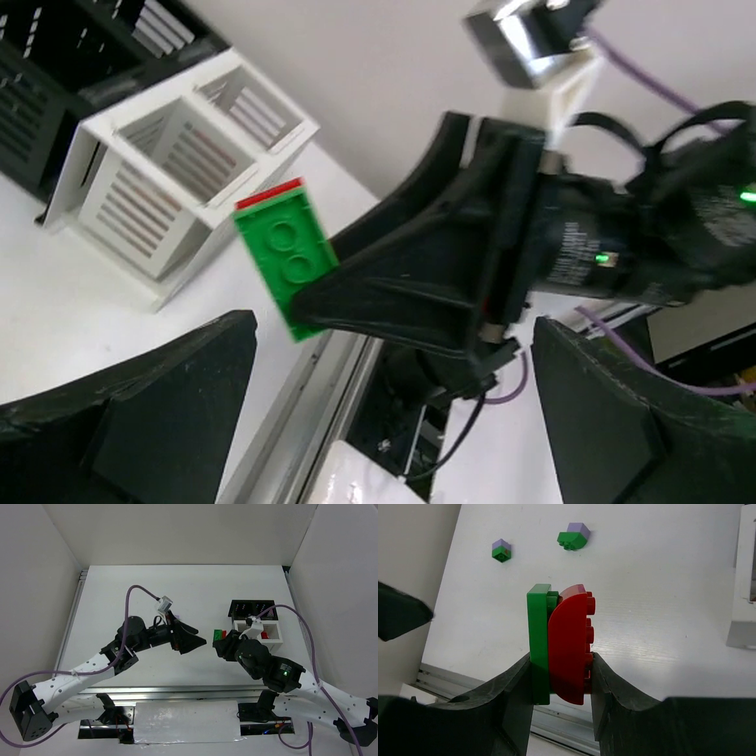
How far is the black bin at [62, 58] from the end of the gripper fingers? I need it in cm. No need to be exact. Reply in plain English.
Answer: The fingertips are 42 centimetres from the black bin at [62, 58].
